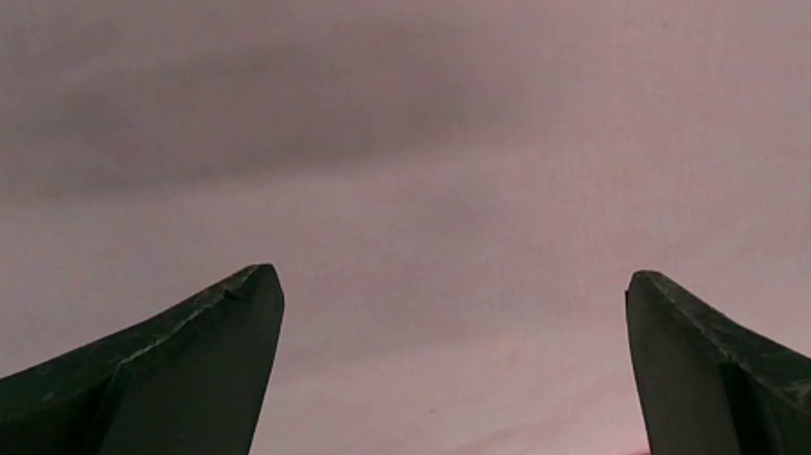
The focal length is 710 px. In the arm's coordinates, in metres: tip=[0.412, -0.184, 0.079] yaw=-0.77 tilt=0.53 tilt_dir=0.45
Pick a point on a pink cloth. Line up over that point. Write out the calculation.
Pink cloth: pixel (466, 45)
Where the gripper would land: (417, 190)
Error right in the picture ≈ 0.014 m
Error up in the picture ≈ 0.040 m
Picture right, in the arm's axes = (cos(yaw), sin(yaw)) = (cos(-0.77), sin(-0.77)) = (0.718, -0.696)
Picture up, in the arm's axes = (-sin(yaw), cos(yaw)) = (0.696, 0.718)
Move = error right × picture right + error up × picture up = 0.014 × (0.718, -0.696) + 0.040 × (0.696, 0.718) = (0.038, 0.019) m
Goal = tip + move = (0.412, -0.184) + (0.038, 0.019) = (0.450, -0.165) m
Length of the move = √(0.038² + 0.019²) = 0.042 m
Lined up before the move (within 0.02 m)? 0.042 ≥ 0.02, so no
